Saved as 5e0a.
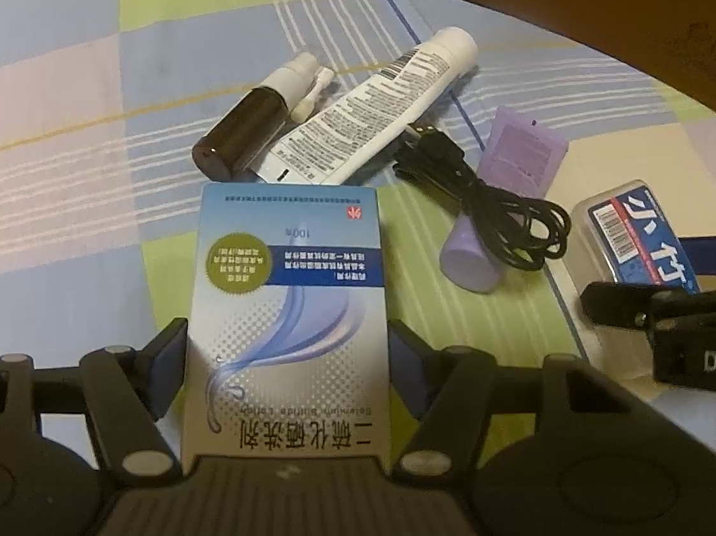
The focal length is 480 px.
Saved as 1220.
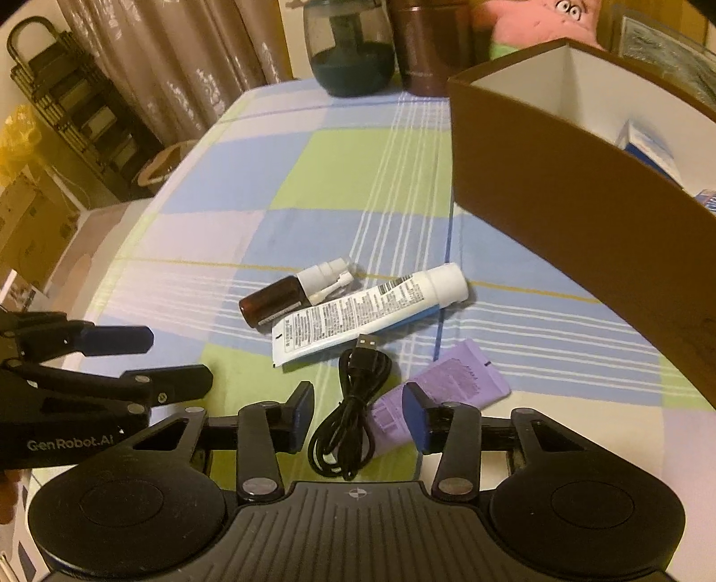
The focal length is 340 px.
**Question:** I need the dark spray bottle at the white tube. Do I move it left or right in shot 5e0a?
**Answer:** right

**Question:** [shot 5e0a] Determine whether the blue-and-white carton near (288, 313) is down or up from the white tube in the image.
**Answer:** down

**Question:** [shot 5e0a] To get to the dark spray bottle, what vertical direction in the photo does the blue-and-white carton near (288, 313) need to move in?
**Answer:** up

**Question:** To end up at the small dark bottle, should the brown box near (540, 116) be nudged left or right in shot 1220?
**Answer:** left

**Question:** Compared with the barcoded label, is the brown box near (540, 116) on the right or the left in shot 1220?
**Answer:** right

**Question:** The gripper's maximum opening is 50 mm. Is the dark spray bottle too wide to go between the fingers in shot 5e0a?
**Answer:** no

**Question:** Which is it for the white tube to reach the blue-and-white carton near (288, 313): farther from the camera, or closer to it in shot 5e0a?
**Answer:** closer

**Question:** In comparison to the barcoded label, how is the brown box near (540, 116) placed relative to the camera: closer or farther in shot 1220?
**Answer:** closer

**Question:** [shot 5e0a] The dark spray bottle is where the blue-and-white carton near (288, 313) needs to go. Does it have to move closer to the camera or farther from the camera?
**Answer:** farther

